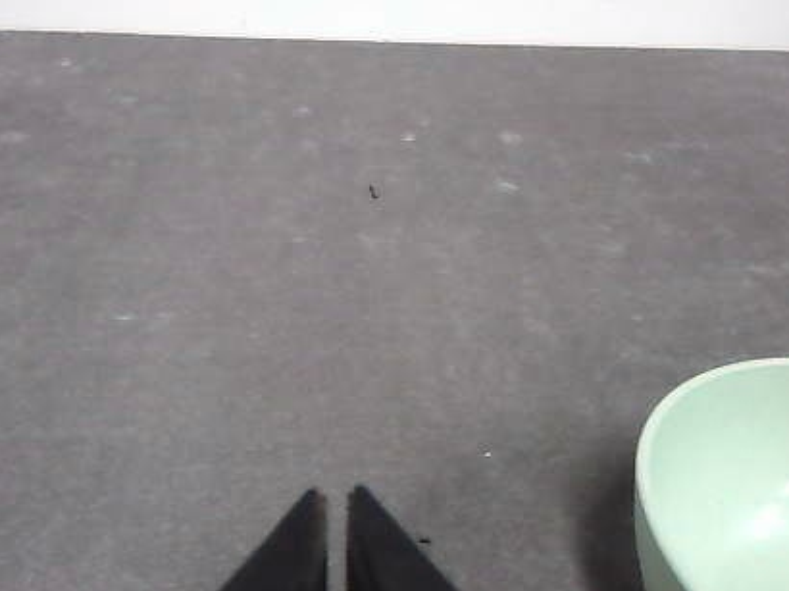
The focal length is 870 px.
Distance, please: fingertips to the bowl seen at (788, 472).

8.0 inches

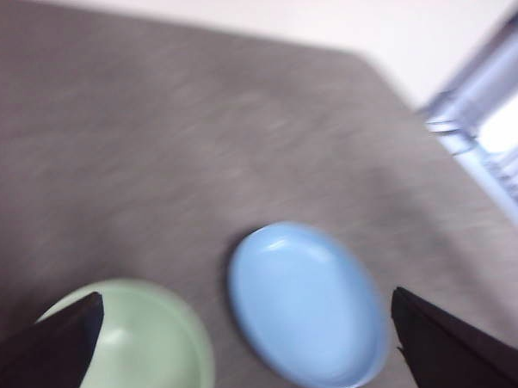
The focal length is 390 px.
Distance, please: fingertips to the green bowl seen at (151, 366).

10.4 inches

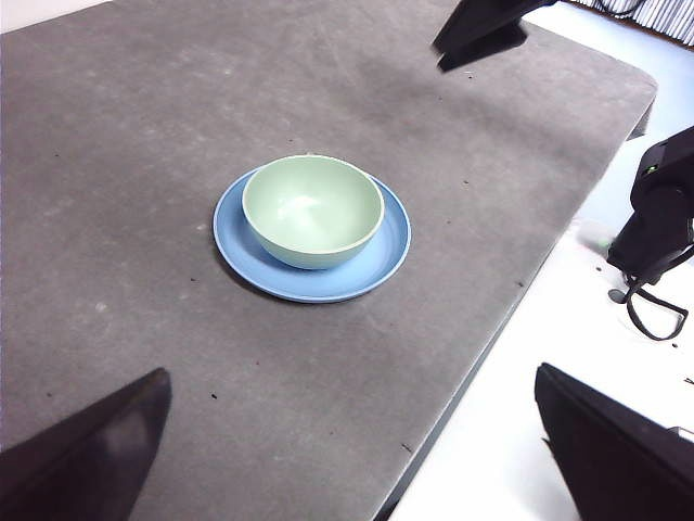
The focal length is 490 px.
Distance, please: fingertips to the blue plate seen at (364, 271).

14.6 inches

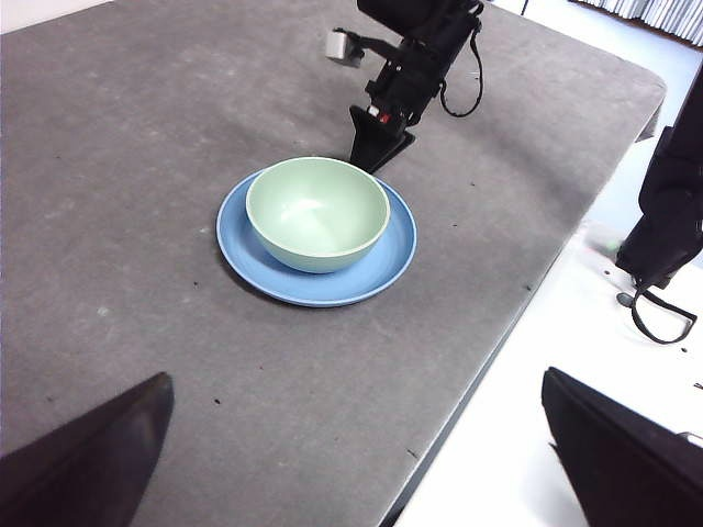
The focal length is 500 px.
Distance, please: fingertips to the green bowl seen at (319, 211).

16.5 inches

